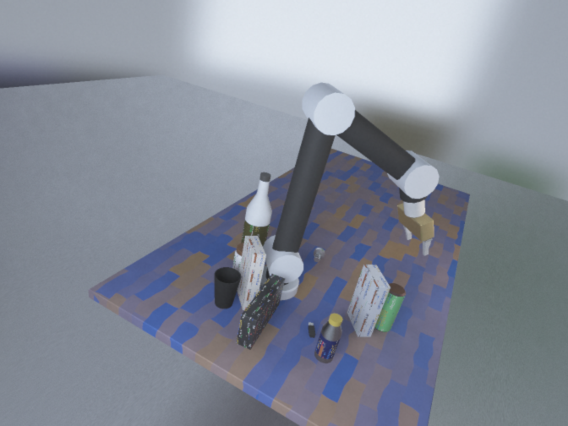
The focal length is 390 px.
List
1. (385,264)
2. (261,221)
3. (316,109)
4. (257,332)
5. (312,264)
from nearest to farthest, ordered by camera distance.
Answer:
(316,109)
(257,332)
(261,221)
(312,264)
(385,264)

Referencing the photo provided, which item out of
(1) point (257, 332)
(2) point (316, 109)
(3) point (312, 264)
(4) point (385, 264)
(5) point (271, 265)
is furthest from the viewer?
(4) point (385, 264)

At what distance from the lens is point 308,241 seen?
1.425 metres

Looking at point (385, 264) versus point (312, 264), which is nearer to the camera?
point (312, 264)

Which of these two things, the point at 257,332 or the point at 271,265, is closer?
the point at 257,332

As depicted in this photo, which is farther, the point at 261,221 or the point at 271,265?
the point at 261,221

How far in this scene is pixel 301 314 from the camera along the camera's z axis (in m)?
1.081

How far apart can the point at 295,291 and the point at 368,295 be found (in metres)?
0.219

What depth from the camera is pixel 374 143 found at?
3.134 ft

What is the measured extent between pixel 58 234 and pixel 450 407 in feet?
7.346

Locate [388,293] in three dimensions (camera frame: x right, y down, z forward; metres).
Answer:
(0.272, 0.210, 1.029)

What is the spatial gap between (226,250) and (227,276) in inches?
9.03

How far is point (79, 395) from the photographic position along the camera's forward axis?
1.458 metres

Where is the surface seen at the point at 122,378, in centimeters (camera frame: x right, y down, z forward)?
(-64.5, 65.8, 155.3)

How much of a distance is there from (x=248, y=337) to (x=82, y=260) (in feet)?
5.137

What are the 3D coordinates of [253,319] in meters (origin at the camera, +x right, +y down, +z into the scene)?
(-0.069, 0.242, 0.896)

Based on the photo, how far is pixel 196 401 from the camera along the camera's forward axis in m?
1.527

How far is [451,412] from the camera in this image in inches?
67.73

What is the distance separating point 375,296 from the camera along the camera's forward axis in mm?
981

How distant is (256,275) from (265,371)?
0.754 ft

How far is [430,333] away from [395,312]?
0.157 metres

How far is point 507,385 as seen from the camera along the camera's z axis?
6.308 feet

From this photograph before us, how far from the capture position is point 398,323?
112.5 centimetres
